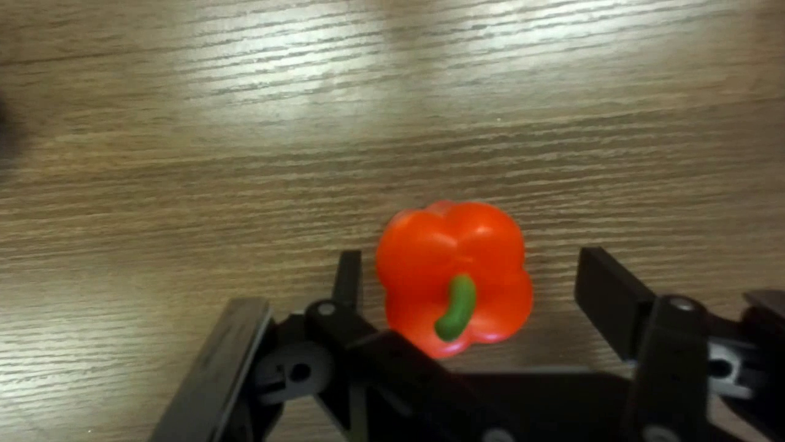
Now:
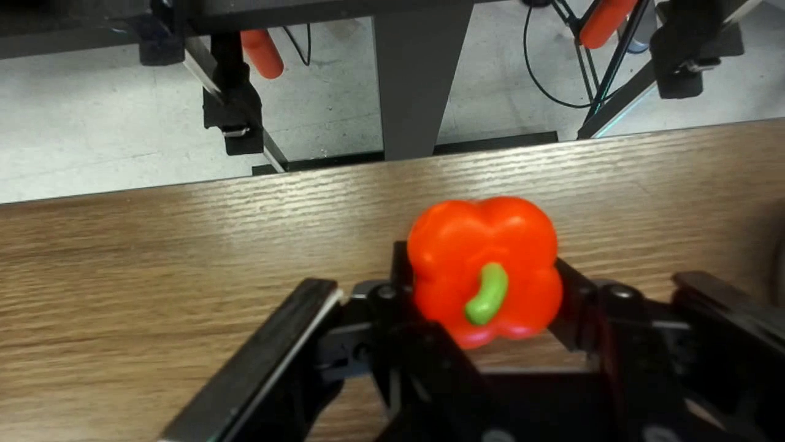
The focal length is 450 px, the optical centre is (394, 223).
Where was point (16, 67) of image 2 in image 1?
out of view
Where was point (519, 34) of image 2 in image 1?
out of view
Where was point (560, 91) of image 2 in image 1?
out of view
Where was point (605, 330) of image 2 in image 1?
on the gripper
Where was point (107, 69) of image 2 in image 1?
out of view
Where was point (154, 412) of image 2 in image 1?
[237, 131]
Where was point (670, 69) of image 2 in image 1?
out of view
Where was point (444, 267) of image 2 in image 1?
moved
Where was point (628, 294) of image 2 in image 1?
on the gripper
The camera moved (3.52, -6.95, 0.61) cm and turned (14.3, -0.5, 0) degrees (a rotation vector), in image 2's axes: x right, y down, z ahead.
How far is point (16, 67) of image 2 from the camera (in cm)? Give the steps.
Same point in image 1: out of view, so can't triangulate
Depth: about 96.2 cm
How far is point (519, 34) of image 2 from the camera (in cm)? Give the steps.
Same point in image 1: out of view, so can't triangulate
Depth: about 93.9 cm
